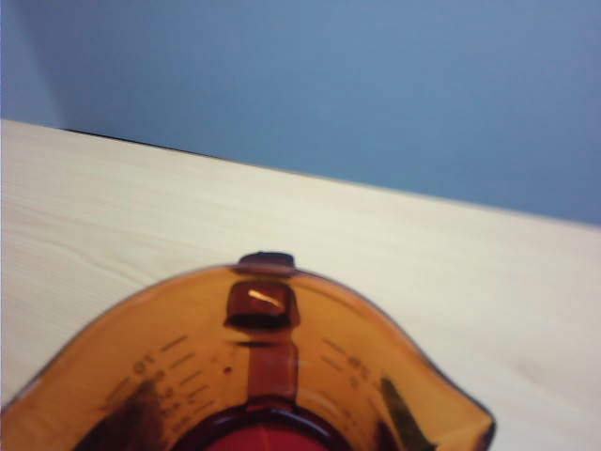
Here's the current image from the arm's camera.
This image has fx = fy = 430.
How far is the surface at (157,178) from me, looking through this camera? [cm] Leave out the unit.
52.1
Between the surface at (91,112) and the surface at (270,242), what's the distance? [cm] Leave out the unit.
37.1
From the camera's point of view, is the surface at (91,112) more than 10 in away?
Yes
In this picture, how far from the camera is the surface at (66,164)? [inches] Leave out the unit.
21.8
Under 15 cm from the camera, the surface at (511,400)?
No
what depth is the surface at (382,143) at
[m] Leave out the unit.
0.460
